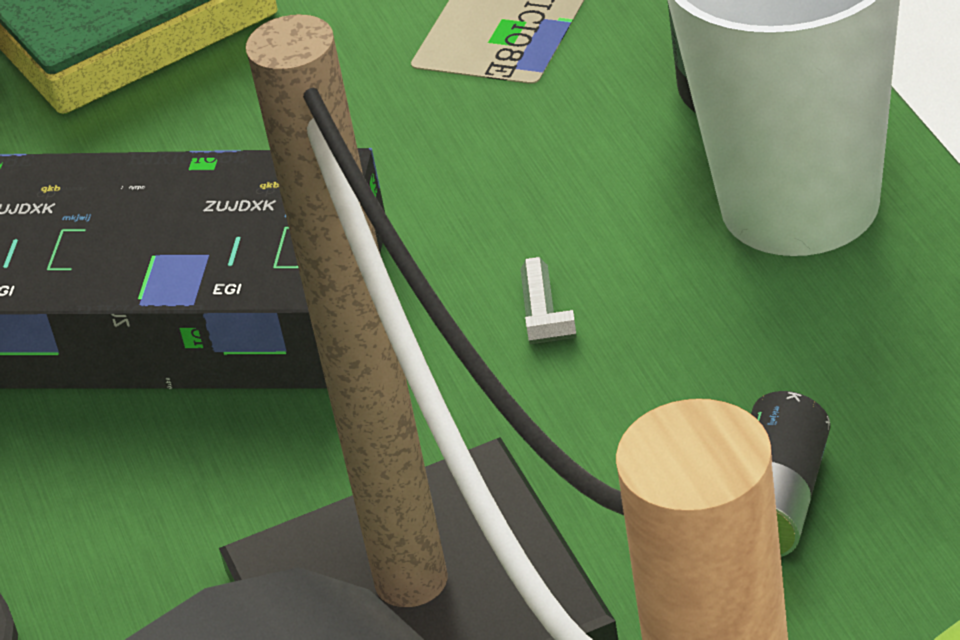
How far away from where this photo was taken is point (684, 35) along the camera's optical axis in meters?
0.922

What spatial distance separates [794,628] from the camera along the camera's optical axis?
85.0 centimetres

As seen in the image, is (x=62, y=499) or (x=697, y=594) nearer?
(x=697, y=594)

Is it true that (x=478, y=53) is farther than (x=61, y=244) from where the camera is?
Yes

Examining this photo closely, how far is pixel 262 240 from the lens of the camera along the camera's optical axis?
3.154 feet

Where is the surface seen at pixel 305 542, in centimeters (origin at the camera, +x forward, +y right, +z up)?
(88.4, -5.6, -7.1)

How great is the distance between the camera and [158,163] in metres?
1.001

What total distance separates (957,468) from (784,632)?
1.259ft

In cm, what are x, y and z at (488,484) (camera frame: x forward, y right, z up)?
(89.1, 0.3, -5.3)

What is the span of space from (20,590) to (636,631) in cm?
20.5

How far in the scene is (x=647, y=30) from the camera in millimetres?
1082

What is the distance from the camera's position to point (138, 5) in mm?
1095

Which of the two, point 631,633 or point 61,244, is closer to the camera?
point 631,633

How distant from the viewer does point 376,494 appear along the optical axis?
2.702 feet

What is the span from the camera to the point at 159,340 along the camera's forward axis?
0.951m

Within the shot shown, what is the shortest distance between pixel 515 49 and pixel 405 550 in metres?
0.303

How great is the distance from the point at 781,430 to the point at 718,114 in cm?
12.2
